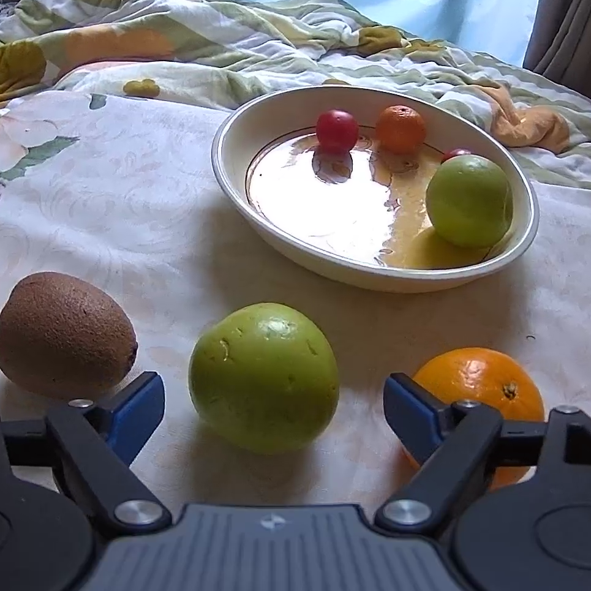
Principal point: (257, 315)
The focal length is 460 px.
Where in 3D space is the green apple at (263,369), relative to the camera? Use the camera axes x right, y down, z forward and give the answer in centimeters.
[-0.2, 3.1, 14.2]
